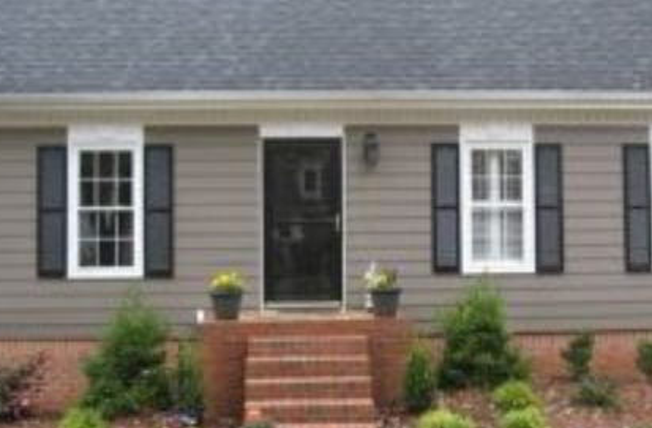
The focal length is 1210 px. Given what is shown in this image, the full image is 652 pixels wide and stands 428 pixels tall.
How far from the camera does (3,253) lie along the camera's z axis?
14.0 meters

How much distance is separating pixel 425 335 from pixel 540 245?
1.74 meters

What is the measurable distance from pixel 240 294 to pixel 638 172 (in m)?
5.02

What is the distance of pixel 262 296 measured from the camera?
1422 cm

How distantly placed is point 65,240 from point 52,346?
121 centimetres

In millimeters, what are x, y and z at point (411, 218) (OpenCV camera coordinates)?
(988, 55, 14063)

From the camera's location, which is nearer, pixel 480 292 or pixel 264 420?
pixel 264 420

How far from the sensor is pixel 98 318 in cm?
1398

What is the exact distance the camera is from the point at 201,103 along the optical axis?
1374 centimetres

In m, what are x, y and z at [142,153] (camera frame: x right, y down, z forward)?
(-2.11, -0.69, 14.05)

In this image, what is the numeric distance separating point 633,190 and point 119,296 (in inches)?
242

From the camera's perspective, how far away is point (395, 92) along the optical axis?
13782 mm

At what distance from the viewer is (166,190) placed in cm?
1401

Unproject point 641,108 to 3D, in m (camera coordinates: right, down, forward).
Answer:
(3.70, -1.24, 14.16)

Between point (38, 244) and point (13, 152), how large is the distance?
1098mm

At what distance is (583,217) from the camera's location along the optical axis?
560 inches

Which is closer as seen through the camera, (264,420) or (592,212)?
(264,420)

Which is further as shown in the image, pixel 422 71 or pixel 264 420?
pixel 422 71

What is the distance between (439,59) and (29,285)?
18.0 feet

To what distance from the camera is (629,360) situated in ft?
46.4

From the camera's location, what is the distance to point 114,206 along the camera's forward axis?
46.1 feet
